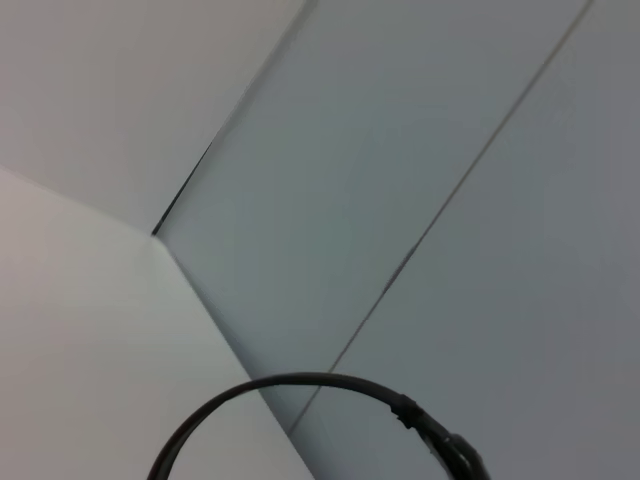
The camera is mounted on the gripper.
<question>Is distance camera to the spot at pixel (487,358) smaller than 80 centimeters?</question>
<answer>yes</answer>
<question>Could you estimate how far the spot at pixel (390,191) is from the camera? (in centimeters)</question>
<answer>57.4 centimeters</answer>
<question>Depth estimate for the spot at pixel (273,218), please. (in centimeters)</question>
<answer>68.2 centimeters</answer>
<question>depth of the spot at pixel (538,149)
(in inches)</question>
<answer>18.8 inches</answer>
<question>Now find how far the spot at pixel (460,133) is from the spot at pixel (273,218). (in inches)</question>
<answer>9.4 inches</answer>
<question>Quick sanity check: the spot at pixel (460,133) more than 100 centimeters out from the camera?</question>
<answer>no</answer>
